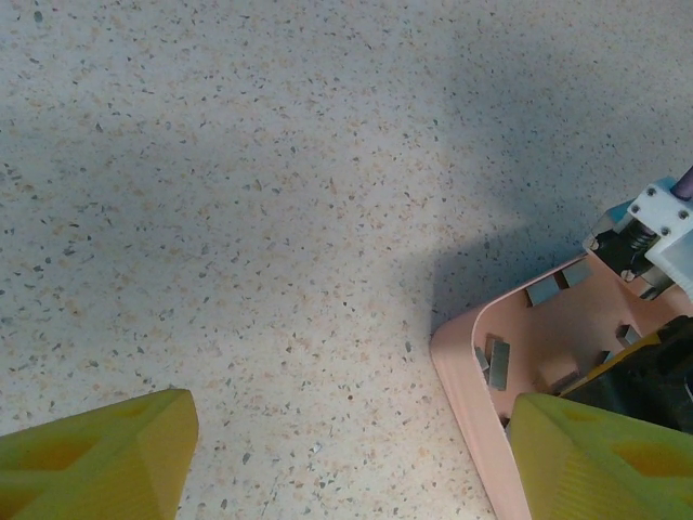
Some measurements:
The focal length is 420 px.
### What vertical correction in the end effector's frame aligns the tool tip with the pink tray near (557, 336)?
Down: 3.5 inches

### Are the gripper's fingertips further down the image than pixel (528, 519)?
No

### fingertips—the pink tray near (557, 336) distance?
Roughly 8.4 inches

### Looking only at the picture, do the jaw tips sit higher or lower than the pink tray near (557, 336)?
Lower

